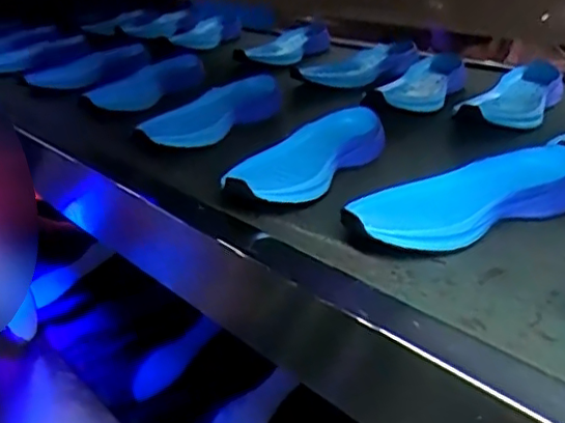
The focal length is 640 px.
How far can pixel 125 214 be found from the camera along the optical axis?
2.779 ft

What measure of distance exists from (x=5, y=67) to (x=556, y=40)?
51.29 inches

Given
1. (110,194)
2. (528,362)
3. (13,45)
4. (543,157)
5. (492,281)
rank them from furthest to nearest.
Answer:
(13,45), (110,194), (543,157), (492,281), (528,362)

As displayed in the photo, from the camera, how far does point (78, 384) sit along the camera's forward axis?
108.9 centimetres

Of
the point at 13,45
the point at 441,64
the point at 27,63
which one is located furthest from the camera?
the point at 13,45

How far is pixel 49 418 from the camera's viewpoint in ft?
3.206

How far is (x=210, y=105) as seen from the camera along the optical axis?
903 mm

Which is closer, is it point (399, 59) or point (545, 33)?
point (399, 59)

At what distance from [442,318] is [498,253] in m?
0.121

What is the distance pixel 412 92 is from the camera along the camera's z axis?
981 mm

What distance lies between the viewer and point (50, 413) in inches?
38.96

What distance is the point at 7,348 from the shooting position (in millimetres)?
1135

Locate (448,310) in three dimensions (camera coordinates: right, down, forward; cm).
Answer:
(12.2, 7.3, 47.8)

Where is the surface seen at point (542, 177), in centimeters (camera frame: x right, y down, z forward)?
(24.1, -3.1, 61.1)

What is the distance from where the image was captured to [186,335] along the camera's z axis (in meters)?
1.127

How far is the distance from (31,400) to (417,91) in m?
0.798

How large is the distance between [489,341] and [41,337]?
924 millimetres

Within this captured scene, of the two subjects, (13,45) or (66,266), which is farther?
(13,45)

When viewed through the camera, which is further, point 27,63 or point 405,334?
point 27,63

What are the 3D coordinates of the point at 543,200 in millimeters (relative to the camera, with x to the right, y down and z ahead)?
(240, -10, 604)

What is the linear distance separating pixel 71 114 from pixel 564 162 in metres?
0.787

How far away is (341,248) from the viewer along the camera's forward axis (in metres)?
0.568

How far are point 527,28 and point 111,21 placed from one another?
106.7cm
